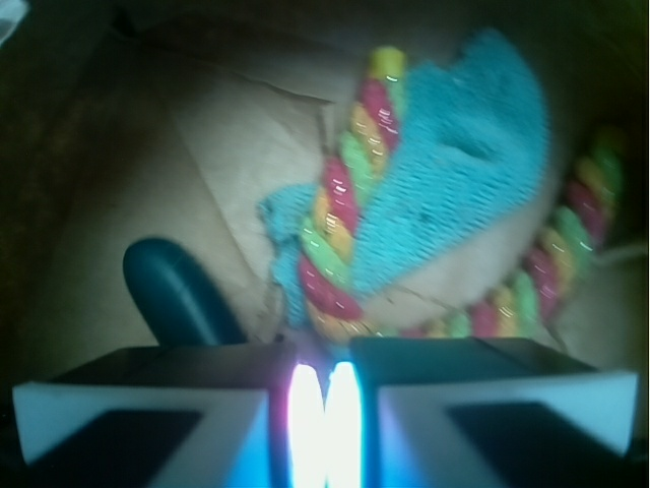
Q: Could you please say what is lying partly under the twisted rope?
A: A blue cloth is lying partly under the twisted rope.
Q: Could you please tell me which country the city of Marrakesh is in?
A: Marrakesh is in Morocco.
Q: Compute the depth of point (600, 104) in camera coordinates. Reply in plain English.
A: Point (600, 104) is at a depth of 111 millimeters.
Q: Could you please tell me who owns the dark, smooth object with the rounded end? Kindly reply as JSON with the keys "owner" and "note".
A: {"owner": null, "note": "I'm sorry, the photo can't show who owns it."}
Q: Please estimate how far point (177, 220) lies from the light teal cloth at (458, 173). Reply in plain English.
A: From point (177, 220) to the light teal cloth at (458, 173) it is 102 millimeters.
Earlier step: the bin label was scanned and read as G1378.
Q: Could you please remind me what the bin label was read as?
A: It was G1378.
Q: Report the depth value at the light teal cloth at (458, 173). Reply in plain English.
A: The estimated depth of the light teal cloth at (458, 173) from the camera is 111 millimeters.
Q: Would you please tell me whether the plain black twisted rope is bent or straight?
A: It's bent, but multicoloured, not plain black.
